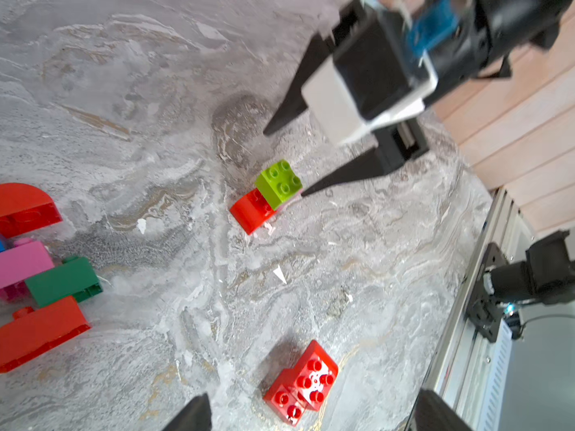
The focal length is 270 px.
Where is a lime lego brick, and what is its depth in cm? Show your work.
Pixel: (279, 185)
Endpoints: (262, 195), (293, 172)
Apparent size = sqrt((293 - 262)**2 + (195 - 172)**2) = 39 px
True size ~ 3.5 cm
Distance = focal length * true size / apparent size = 270 * 3.5 / 39 = 24.2 cm
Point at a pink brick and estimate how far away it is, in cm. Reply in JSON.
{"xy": [0, 271], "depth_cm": 15.8}
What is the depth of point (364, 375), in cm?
30.3
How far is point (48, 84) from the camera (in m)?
0.228
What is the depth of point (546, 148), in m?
0.592
